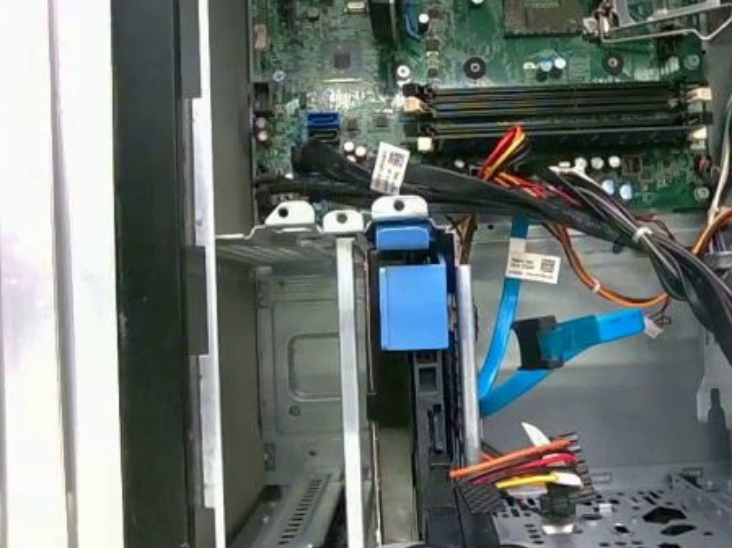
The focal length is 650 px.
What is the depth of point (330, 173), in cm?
29.1
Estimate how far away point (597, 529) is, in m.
0.296
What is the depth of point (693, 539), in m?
0.277
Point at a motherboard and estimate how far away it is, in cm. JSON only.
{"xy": [439, 5], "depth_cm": 35.0}
